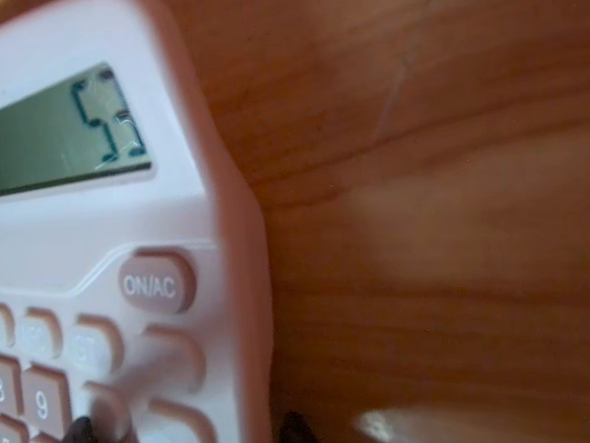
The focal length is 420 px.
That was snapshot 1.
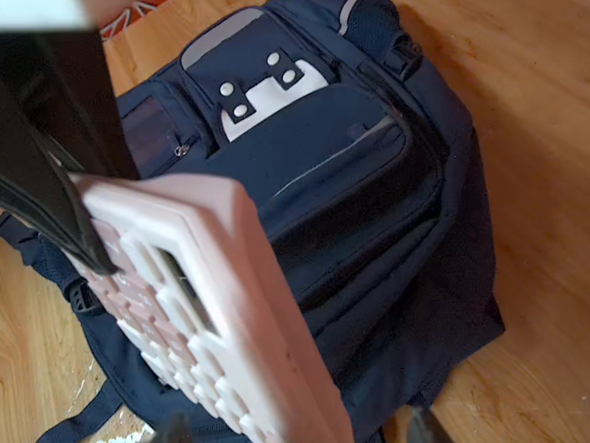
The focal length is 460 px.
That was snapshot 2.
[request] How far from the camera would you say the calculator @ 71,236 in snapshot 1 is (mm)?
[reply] 82
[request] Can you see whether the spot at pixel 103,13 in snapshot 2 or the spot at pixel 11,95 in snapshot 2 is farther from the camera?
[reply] spot at pixel 11,95 in snapshot 2
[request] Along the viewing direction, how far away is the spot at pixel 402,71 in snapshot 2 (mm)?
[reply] 410
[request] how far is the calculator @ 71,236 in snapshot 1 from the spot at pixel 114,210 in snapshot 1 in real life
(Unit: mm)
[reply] 16
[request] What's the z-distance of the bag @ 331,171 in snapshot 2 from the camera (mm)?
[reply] 330
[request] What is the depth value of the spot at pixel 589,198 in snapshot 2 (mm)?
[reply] 354
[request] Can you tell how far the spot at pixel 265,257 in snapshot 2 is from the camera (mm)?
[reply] 124
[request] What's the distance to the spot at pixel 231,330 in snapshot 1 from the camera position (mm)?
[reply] 71
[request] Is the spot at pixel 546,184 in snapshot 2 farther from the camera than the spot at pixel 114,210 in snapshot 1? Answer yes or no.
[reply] yes
